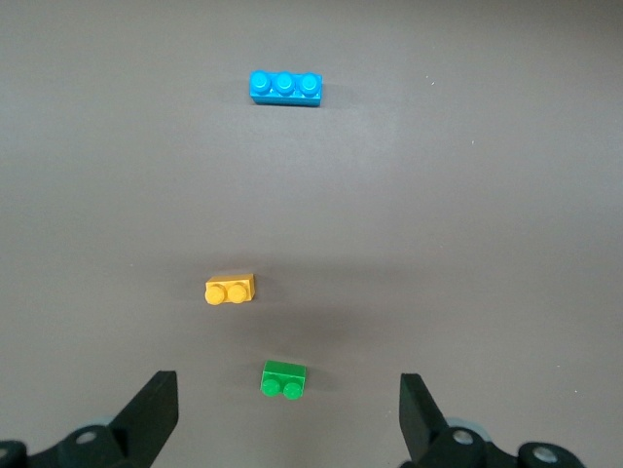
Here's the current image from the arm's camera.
Along the camera's viewing axis, pixel (445,304) is 57.9 centimetres out.
The real-world distance between pixel (40,355) and pixel (445,304) is approximately 63.1 centimetres.
Pixel (518,435) sits 61.3 centimetres from the camera.
Along the camera's viewing axis, pixel (167,163) is 54.1 centimetres out.
Pixel (177,170) appears at a camera distance of 54.3 centimetres.
Pixel (295,81) has a depth from the camera of 48.6 centimetres.
As the crow flies, pixel (167,163) to pixel (518,435) is 69.9 centimetres.
distance from pixel (177,170) to pixel (295,81) is roughly 21.0 centimetres
